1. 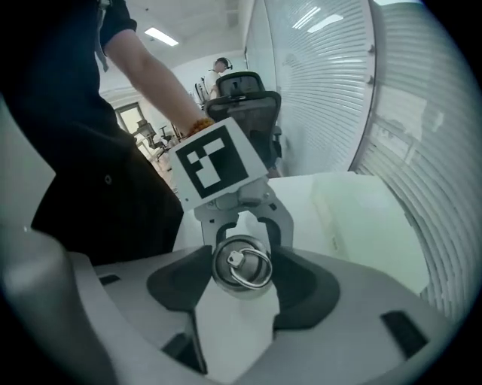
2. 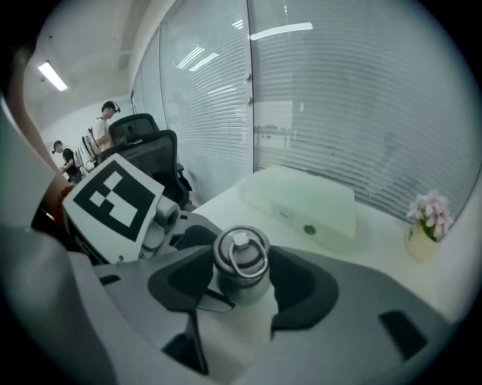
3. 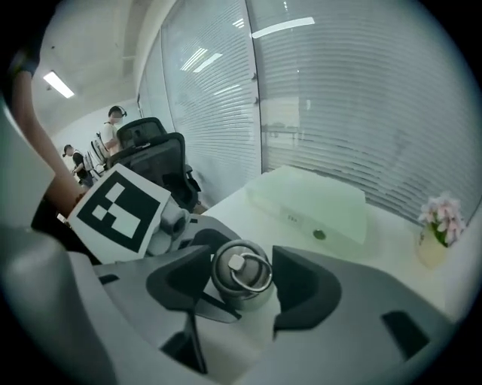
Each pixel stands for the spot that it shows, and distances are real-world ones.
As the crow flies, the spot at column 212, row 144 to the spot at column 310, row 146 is 637 mm.
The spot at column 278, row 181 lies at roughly 349 mm from the camera.
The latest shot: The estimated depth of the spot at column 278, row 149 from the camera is 465 mm.
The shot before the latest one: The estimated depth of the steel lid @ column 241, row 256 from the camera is 87 mm.
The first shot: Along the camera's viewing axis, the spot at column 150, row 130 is 2042 mm out.
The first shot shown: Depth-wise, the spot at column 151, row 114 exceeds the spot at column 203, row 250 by 2005 mm.
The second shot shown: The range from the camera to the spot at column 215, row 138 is 671 mm.
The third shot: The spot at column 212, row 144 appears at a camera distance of 770 mm.
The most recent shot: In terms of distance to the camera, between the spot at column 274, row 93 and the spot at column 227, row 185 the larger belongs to the spot at column 227, row 185.
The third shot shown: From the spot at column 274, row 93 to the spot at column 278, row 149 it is 229 mm.
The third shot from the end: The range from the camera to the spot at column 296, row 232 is 220 mm.
